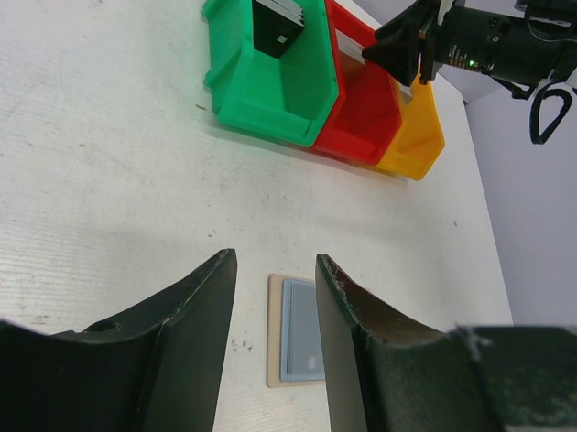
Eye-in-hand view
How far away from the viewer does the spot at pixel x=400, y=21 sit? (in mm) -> 418 mm
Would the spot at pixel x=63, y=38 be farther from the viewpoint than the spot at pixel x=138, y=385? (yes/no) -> Yes
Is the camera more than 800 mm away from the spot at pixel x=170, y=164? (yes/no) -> No
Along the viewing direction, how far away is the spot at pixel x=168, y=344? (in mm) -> 70 mm
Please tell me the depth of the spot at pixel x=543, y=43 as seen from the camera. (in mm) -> 326 mm
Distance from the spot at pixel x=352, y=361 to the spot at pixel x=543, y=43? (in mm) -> 387 mm
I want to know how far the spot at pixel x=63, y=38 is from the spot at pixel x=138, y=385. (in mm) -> 328 mm
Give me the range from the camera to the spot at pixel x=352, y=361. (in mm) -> 66 mm
